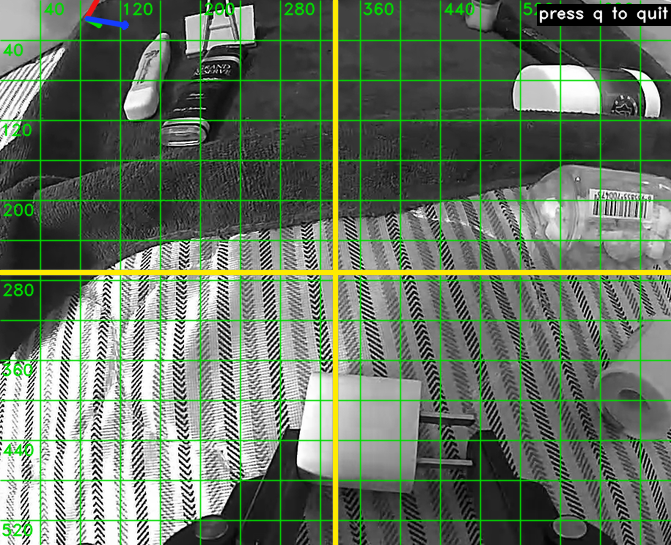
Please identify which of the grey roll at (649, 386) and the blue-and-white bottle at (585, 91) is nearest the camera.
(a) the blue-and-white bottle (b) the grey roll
b
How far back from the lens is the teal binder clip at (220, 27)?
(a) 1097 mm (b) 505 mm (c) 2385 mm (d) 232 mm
d
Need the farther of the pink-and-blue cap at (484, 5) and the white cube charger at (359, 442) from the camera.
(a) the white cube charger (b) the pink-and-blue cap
b
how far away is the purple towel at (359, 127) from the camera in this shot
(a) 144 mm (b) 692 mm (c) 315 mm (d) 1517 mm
a
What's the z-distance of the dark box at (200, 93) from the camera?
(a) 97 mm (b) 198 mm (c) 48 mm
b
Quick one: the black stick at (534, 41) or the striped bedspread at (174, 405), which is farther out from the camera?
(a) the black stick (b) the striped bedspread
a
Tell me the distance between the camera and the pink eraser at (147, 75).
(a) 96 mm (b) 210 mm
b
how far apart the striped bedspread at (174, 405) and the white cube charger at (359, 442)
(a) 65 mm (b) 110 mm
a
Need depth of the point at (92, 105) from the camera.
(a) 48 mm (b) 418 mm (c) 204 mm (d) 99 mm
c
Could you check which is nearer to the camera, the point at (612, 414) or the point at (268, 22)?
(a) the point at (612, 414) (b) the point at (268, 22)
a
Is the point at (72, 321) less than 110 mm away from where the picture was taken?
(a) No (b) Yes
a
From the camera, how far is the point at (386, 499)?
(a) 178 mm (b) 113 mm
b
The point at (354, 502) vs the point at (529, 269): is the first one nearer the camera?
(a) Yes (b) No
a
